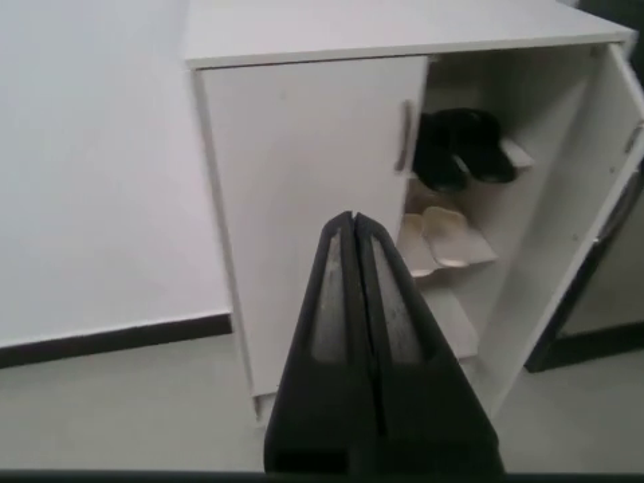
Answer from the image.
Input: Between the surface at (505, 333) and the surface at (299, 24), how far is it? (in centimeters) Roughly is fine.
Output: 69 centimeters.
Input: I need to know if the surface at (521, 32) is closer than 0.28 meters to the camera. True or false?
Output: False.
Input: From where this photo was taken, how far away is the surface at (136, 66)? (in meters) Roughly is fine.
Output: 0.69 meters.
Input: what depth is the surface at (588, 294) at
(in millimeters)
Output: 865 millimeters.
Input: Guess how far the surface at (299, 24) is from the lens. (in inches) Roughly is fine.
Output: 20 inches.
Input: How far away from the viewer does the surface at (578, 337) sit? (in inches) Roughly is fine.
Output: 40 inches.
